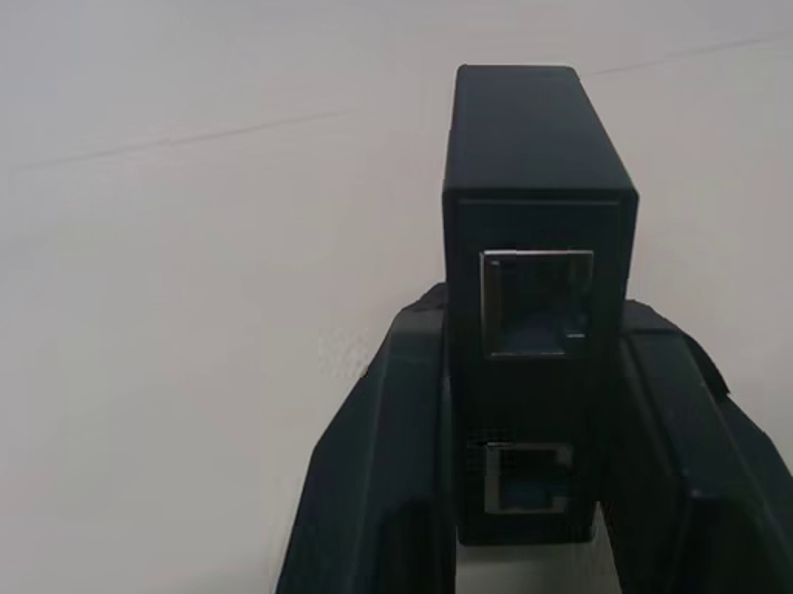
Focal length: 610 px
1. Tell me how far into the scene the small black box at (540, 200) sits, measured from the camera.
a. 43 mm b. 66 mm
b
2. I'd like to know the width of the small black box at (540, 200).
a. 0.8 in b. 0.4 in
a
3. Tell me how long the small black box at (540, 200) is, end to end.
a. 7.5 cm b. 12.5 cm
a
